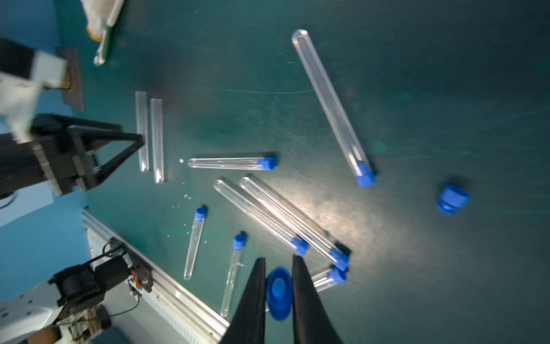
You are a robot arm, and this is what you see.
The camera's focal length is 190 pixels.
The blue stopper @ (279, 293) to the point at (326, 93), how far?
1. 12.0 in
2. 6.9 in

2. 6.9 in

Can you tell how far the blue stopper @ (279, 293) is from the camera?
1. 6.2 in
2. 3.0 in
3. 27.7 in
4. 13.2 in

2. 3.0 in

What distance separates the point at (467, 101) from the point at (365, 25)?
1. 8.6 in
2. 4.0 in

2. 4.0 in

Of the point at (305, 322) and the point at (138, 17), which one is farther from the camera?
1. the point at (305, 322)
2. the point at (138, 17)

2. the point at (138, 17)

